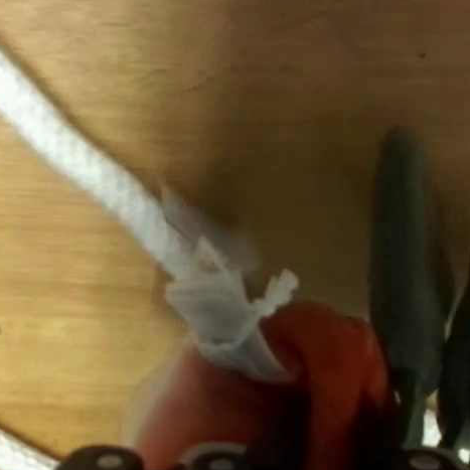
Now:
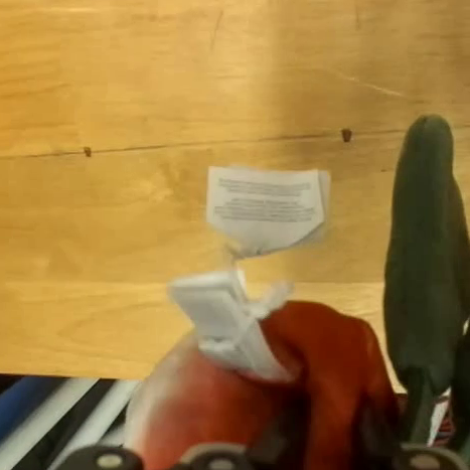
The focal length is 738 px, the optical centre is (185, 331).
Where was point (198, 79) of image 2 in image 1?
out of view
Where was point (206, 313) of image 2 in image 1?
moved
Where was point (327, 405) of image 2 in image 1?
moved
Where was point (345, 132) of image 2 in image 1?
out of view
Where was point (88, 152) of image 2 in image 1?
out of view
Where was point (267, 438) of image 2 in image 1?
on the gripper
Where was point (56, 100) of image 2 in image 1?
out of view
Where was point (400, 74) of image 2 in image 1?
out of view
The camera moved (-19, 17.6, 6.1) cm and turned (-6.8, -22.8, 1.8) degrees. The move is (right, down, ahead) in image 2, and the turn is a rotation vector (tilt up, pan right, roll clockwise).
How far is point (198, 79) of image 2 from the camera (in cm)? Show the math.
Same point in image 1: out of view, so can't triangulate
Depth by eye ≈ 34.9 cm
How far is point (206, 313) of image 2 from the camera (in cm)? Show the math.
Same point in image 1: it moved, so can't triangulate
Depth by eye ≈ 15.6 cm
